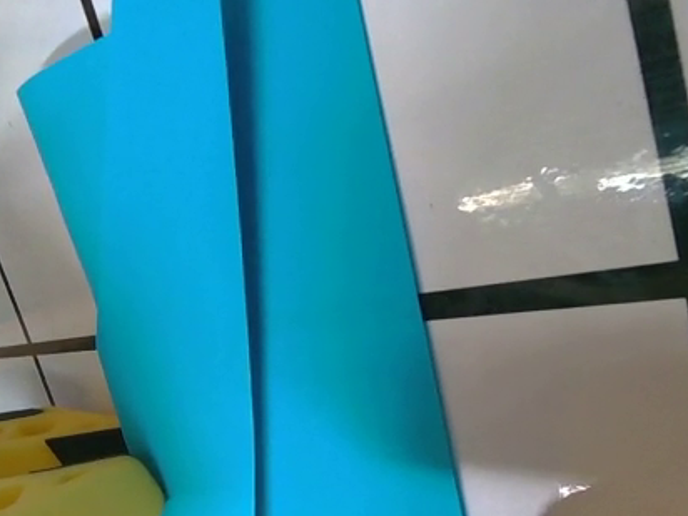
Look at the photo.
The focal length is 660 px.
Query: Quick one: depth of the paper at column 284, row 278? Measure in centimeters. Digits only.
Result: 10.9
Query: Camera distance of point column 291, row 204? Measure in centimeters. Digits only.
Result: 10.4
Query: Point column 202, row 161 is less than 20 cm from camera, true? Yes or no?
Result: yes
